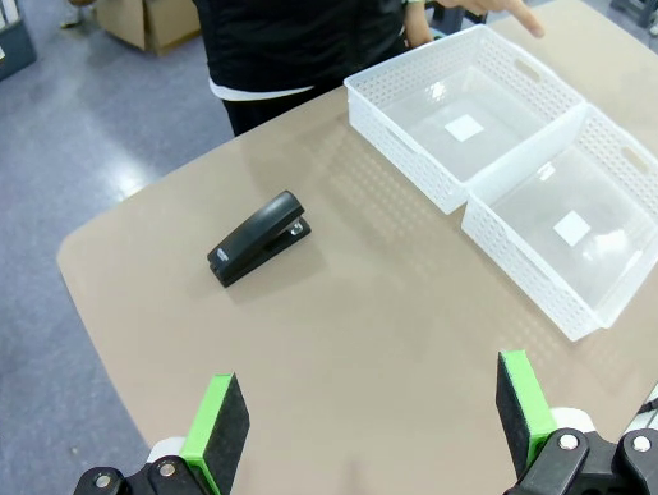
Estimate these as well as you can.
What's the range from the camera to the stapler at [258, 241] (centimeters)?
Approx. 47.7 cm
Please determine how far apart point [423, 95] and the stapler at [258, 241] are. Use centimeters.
Approx. 36.0 cm
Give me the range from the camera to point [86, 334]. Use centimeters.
Approx. 137.3 cm
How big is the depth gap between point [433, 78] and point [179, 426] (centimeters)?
Approx. 25.2 cm
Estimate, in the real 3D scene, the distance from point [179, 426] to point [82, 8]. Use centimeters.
Approx. 299.9 cm
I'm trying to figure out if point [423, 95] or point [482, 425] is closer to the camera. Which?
Point [482, 425]
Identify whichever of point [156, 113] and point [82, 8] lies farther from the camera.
Point [82, 8]
